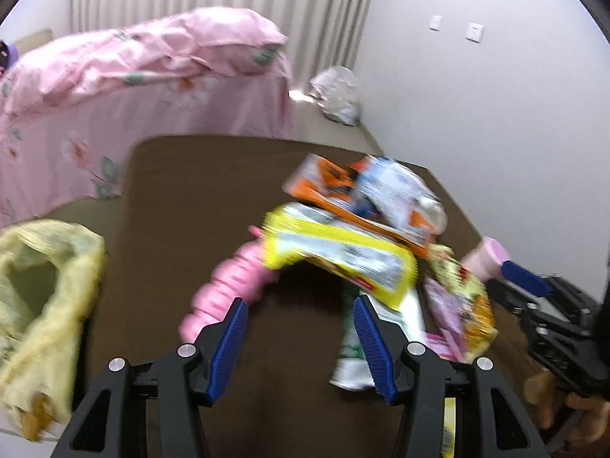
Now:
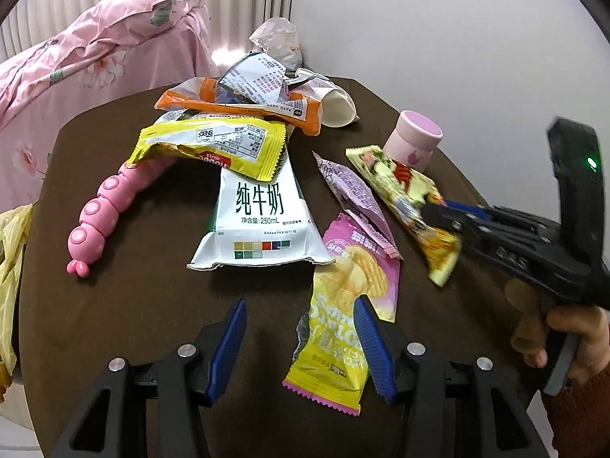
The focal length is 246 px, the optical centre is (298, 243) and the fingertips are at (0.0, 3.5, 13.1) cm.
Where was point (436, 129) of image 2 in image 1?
[505, 256]
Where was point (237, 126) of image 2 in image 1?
[380, 252]
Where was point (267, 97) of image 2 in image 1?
[397, 217]
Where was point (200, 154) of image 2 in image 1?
[351, 277]
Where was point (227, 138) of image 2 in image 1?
[375, 265]
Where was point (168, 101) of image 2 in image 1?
[305, 193]
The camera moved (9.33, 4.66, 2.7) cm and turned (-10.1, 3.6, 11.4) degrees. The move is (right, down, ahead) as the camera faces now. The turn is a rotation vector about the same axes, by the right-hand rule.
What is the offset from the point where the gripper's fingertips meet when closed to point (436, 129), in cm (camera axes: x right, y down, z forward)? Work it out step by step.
Match in image 1: (505, 256)
Lens distortion: too large to triangulate
Depth by eye ≈ 20.2 cm
Right of the camera ≈ 14.0 cm
Down from the camera ≈ -11.6 cm
Offset = (right, down, depth) - fingertips = (14.0, -11.6, 20.2) - (0.0, 3.5, 13.1) = (14.0, -15.1, 7.1) cm
Between the fingers? no
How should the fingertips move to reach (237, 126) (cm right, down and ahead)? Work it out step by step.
Match in image 1: (380, 252)
Lens distortion: too large to triangulate
Depth by eye ≈ 15.8 cm
Right of the camera ≈ -4.4 cm
Down from the camera ≈ -8.4 cm
Offset = (right, down, depth) - fingertips = (-4.4, -8.4, 15.8) - (0.0, 3.5, 13.1) = (-4.4, -11.9, 2.7) cm
Between the fingers? no
